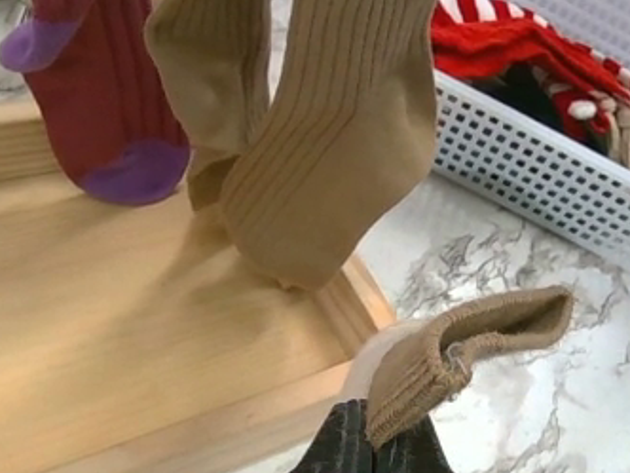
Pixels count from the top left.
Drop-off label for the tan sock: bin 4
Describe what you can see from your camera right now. Several ribbed socks hang over a light wooden tray or box, some tan-brown and one dark red with purple parts. Your gripper is at the bottom of the view, with tan ribbed fabric at its tip. A pale perforated basket holding red, white and black fabric items is at the upper right.
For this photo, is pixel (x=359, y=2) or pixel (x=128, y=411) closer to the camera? pixel (x=359, y=2)
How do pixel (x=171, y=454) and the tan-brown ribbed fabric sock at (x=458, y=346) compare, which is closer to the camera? the tan-brown ribbed fabric sock at (x=458, y=346)
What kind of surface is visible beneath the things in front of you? It is a white surface with a grey marble pattern.
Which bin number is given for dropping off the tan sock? The label says the tan sock goes in bin 4.
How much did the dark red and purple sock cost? I can't tell from the photo.
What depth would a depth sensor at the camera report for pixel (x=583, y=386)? 48.8 cm
